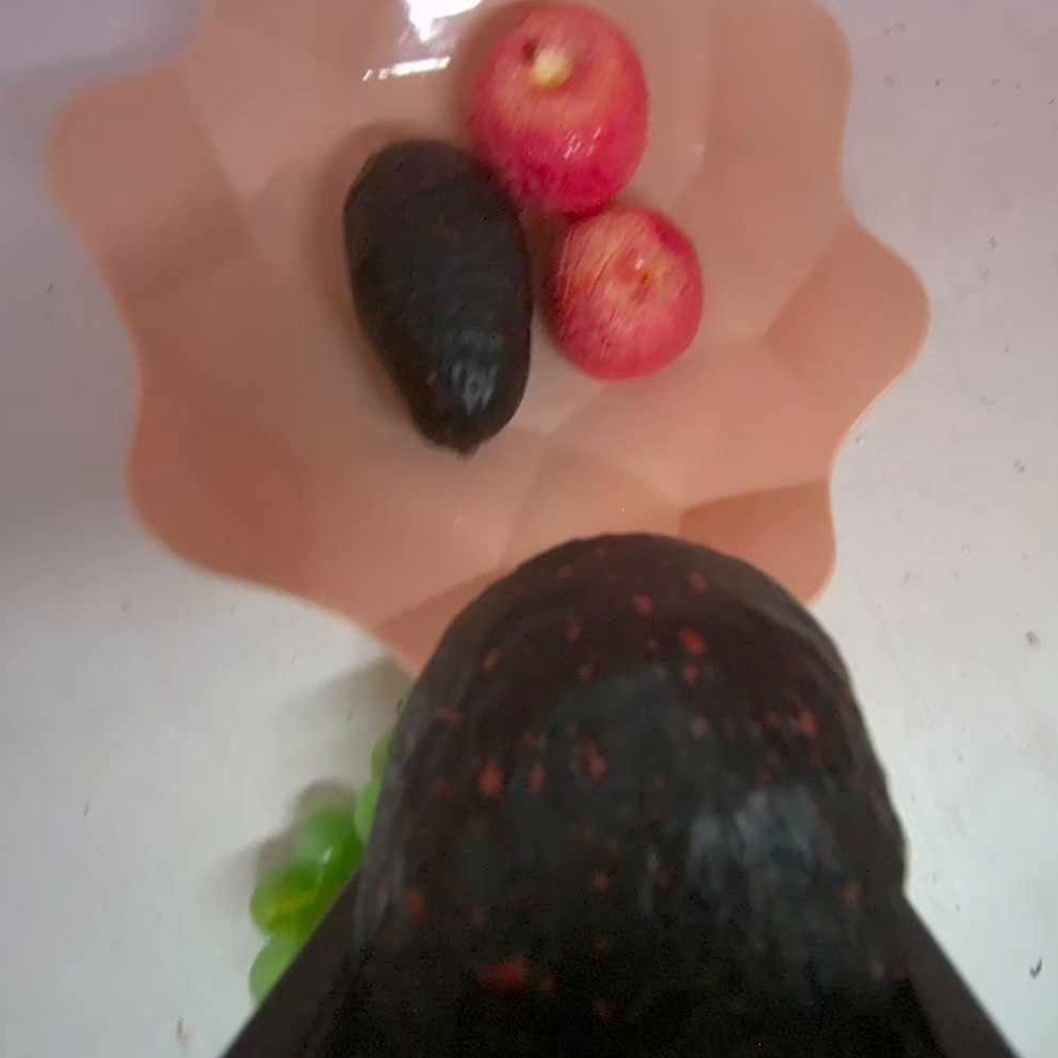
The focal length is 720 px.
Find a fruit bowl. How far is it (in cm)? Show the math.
Pixel: (294, 488)
Edges: (114, 297), (840, 174)
Span in pixels = sqrt((840 - 114)^2 + (297 - 174)^2) = 736 px
Real span: about 23.2 cm
Distance from the camera = focal length * real span / span in pixels = 720 * 23.2 / 736 = 22.7 cm
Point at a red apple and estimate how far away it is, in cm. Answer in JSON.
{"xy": [559, 112], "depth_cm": 21.9}
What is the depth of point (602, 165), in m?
0.228
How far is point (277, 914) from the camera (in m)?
0.214
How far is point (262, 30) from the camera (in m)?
0.220
